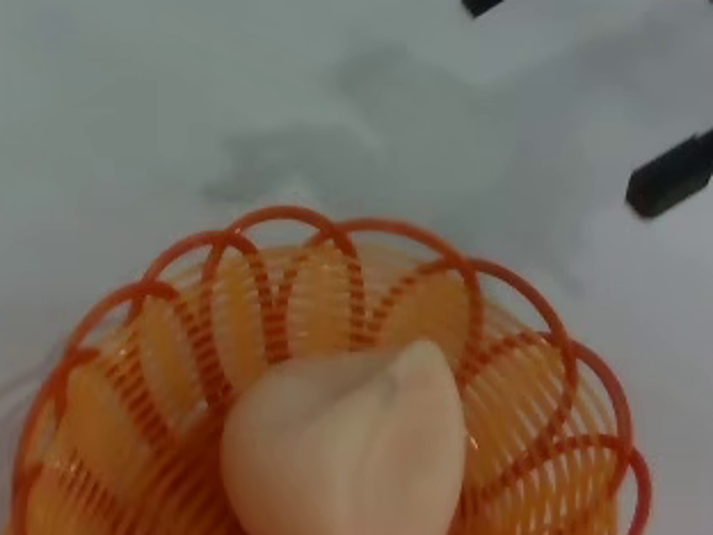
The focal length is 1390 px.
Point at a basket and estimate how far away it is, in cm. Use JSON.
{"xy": [142, 510], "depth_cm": 38.2}
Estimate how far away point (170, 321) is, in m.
0.41
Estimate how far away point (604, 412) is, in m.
0.43
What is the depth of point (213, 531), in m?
0.39
